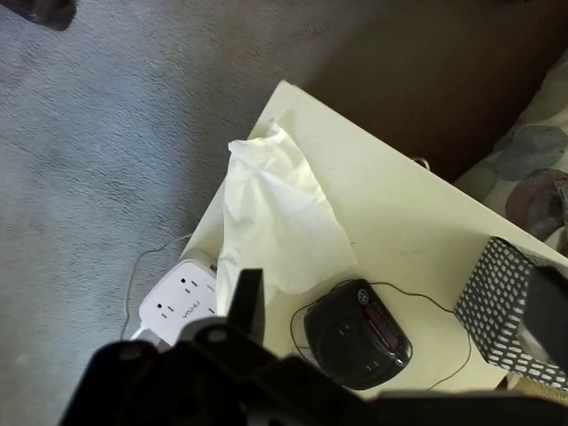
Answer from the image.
**Point (495, 245) and point (56, 146): how much farther off is the second one?**
0.71m.

**Work out how far point (335, 39) is from the camera's viewpoint.**
1.22m.

**Point (424, 18) — depth?**
1.20m.

**How far into the scene is point (509, 35), counting from the camera?**
1.20m.

